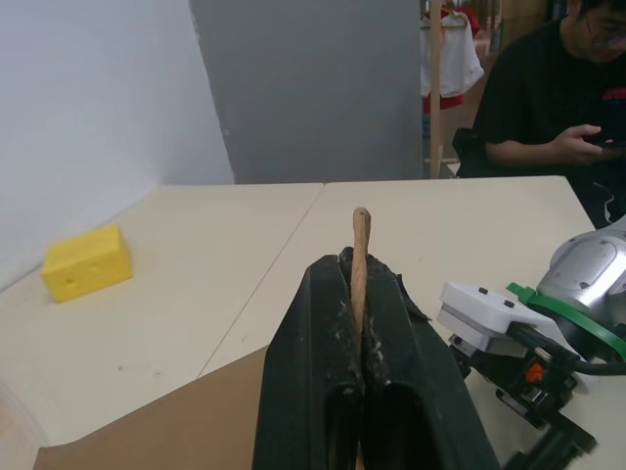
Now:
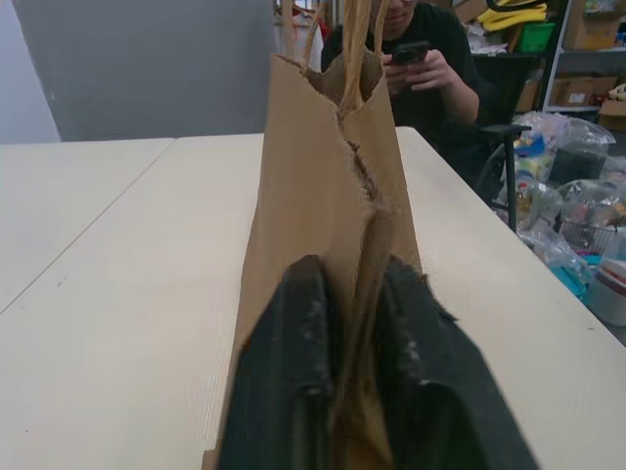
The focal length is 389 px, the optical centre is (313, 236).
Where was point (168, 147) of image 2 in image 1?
[318, 194]
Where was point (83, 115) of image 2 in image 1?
[249, 149]
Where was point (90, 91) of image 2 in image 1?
[255, 129]
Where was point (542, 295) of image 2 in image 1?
out of view
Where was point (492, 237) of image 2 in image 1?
out of view
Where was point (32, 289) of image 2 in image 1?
[224, 344]
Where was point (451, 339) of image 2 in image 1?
on the gripper
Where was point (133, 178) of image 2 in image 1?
[290, 233]
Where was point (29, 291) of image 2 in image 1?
[222, 346]
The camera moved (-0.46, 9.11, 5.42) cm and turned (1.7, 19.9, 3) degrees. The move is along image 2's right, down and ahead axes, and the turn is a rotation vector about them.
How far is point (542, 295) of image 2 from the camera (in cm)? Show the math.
Match in image 1: out of view, so can't triangulate
Depth by eye ≈ 26.2 cm
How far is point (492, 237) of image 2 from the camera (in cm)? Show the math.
Match in image 1: out of view, so can't triangulate
Depth by eye ≈ 33.1 cm
